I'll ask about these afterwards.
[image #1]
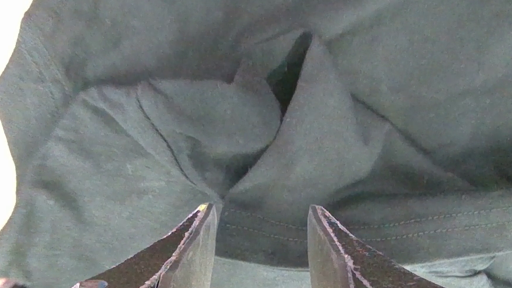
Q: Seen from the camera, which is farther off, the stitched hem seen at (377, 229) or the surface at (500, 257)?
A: the surface at (500, 257)
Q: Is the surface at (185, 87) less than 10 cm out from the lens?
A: no
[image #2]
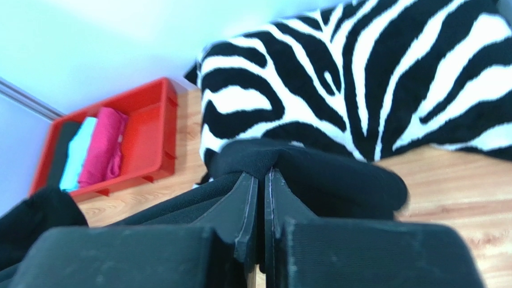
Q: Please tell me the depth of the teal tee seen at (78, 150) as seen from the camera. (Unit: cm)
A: around 85.0 cm
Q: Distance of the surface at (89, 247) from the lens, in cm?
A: around 3.3 cm
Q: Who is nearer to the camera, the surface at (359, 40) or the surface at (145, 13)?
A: the surface at (359, 40)
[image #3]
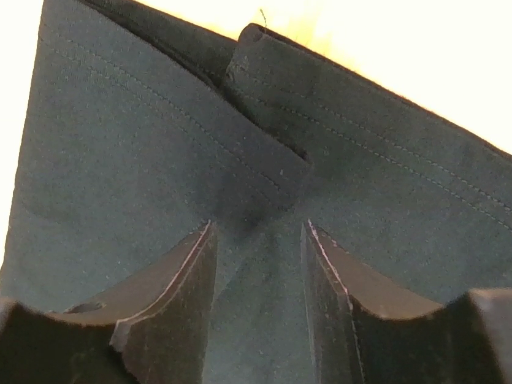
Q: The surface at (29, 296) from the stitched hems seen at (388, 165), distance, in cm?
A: around 21.9 cm
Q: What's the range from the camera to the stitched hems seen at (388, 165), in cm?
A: around 16.0 cm
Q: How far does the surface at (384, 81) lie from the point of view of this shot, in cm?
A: around 14.8 cm
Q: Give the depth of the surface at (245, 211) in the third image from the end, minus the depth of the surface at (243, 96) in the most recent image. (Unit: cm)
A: 2.6 cm
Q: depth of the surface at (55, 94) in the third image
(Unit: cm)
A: around 17.6 cm
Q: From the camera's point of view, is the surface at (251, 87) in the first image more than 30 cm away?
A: no
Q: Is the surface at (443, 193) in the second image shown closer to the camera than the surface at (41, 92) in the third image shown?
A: no
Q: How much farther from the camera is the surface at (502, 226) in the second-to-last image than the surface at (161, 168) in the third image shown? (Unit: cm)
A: 27.1 cm
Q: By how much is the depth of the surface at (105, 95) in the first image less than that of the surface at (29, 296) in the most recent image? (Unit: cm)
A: 7.5 cm
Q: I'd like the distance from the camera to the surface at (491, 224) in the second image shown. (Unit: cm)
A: around 45.6 cm
